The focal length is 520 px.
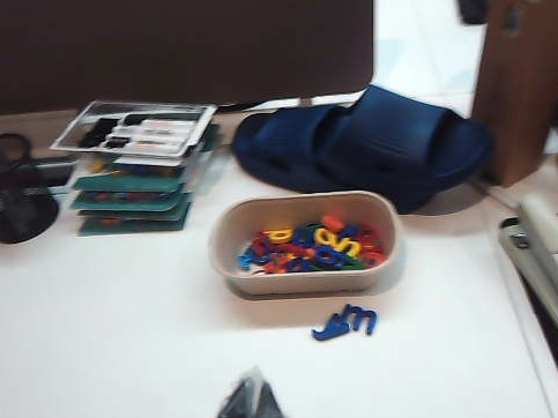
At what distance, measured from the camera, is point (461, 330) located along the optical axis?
476mm

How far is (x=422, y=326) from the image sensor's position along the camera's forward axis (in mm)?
486

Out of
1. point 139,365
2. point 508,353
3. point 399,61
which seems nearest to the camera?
point 508,353

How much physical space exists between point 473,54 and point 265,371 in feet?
2.01

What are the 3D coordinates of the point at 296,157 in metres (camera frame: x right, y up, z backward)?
(0.020, 0.060, -0.610)

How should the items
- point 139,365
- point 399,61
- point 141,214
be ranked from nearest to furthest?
point 139,365
point 141,214
point 399,61

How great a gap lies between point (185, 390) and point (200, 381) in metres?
0.01

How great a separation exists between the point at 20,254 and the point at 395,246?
431mm

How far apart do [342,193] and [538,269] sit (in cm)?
20.5

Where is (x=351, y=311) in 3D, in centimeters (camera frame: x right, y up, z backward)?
(7.0, -9.8, -50.3)

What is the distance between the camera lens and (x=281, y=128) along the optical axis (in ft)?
2.12

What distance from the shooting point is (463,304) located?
49.6 cm

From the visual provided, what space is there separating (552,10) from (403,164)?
193 millimetres

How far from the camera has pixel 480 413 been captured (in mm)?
422

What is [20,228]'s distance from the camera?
25.25 inches

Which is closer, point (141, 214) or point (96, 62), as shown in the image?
point (141, 214)

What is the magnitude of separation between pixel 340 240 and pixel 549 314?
0.21m

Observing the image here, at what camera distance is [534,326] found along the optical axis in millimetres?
470

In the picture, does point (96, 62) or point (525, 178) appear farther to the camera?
point (96, 62)

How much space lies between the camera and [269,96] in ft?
2.45

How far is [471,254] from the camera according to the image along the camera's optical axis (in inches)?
21.12

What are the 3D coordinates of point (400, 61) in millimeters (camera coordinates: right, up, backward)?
(196, 238, -835)
